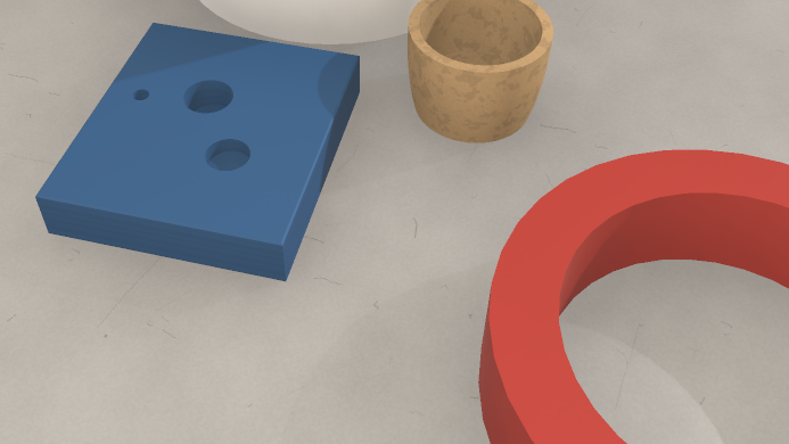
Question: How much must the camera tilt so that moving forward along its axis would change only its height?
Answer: roughly 41 degrees

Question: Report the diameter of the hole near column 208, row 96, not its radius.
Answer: roughly 13 millimetres

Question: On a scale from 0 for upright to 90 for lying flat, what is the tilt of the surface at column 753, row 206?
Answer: roughly 0 degrees

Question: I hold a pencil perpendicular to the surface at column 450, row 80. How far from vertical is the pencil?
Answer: roughly 89 degrees

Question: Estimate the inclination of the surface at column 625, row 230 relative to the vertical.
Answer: roughly 0 degrees

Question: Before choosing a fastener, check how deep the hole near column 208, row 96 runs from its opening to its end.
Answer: roughly 9 millimetres

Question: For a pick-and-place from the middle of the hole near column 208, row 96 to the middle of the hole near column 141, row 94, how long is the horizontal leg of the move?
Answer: roughly 18 millimetres

